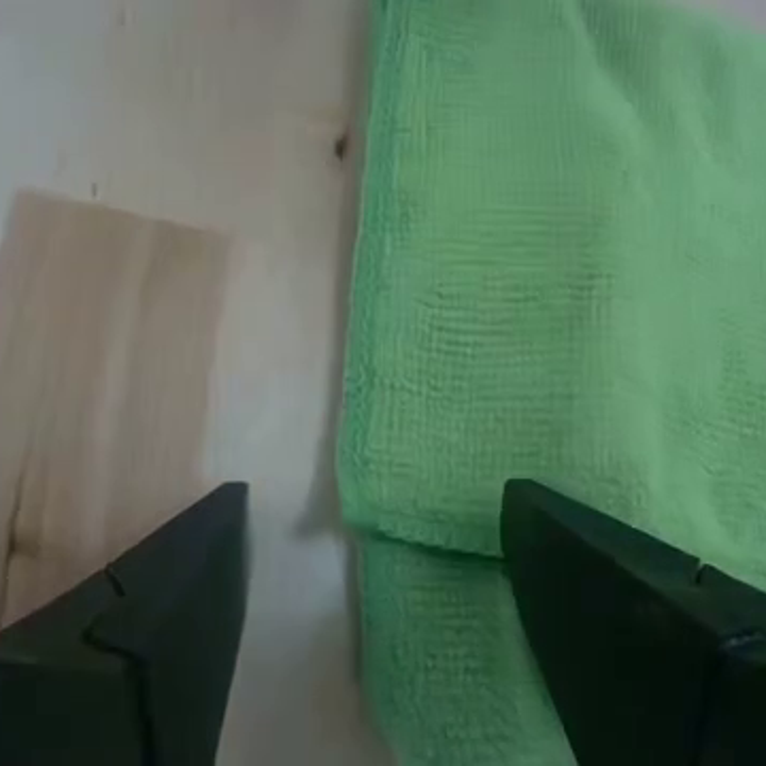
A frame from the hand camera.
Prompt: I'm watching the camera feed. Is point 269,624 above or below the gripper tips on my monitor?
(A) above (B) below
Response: B

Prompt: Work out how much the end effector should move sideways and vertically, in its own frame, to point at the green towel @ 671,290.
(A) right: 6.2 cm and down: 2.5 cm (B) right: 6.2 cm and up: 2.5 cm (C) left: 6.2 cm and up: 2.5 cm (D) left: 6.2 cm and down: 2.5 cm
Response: B

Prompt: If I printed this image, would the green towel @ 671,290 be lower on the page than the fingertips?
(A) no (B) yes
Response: A

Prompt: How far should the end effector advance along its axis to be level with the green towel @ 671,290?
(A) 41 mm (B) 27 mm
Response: A

